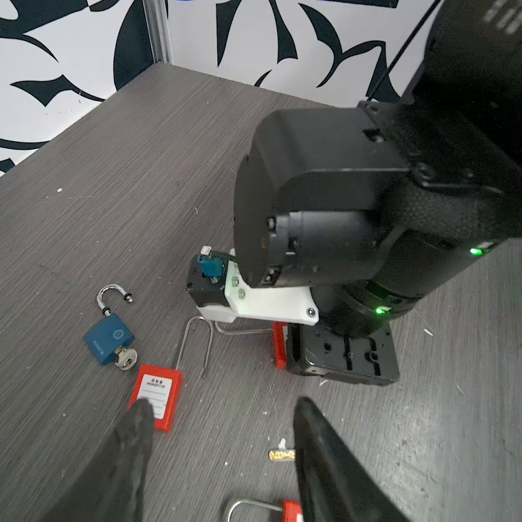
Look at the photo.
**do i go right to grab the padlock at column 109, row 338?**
no

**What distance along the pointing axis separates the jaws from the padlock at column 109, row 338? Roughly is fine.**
6 in

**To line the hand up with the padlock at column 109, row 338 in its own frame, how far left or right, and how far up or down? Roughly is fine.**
left by 4 in and down by 5 in

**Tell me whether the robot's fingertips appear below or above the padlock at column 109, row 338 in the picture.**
below

